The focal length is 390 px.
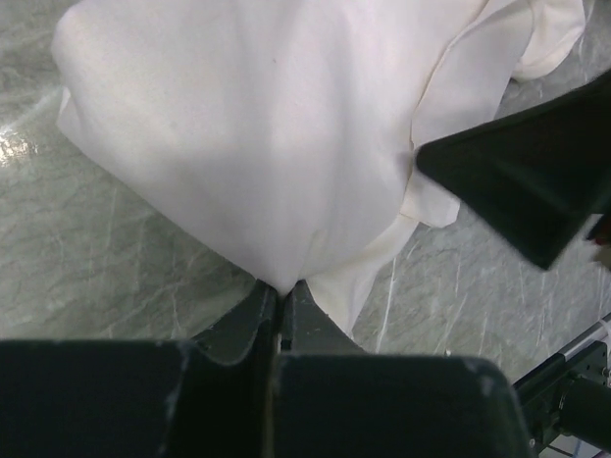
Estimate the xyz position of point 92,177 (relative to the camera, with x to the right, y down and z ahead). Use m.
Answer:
(-0.101, -0.025, 0.180)

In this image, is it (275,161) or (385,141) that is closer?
(275,161)

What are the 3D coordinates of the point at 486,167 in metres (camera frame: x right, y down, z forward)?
(0.076, -0.026, 0.160)

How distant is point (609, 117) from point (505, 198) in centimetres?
4.4

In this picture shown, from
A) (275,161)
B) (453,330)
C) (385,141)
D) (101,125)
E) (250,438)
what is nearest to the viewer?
(250,438)

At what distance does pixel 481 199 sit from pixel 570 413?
37.6cm

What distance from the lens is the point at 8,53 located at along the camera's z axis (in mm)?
160

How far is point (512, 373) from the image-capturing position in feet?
1.25

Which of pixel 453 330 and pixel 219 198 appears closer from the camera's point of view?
pixel 219 198

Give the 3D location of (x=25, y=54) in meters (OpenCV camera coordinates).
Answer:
(-0.121, -0.075, 0.163)

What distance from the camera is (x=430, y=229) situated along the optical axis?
30.3 cm

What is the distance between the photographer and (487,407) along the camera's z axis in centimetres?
3.1

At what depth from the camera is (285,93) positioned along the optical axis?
0.18m

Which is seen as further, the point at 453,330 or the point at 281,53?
the point at 453,330

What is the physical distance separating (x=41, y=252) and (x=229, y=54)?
4.86 inches

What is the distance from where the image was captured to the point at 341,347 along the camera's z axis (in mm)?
78

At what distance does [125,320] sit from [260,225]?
0.09 m

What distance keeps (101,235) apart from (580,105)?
0.669 ft

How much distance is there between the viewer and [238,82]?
16.9cm

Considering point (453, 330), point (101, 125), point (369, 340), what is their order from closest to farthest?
point (101, 125) → point (369, 340) → point (453, 330)

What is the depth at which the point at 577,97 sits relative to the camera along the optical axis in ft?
0.42

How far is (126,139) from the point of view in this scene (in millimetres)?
151

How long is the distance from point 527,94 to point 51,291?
40.3 cm
